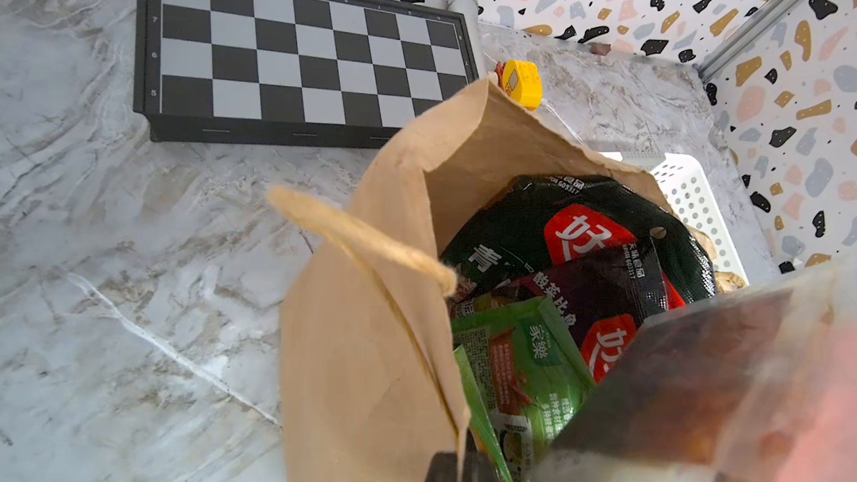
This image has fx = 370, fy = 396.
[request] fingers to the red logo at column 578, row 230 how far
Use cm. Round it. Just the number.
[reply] 17
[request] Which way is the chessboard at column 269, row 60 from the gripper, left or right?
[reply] left
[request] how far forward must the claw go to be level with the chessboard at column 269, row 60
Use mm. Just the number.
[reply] 361
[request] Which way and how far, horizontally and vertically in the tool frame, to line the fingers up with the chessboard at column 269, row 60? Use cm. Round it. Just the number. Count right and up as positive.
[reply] (-20, 9)
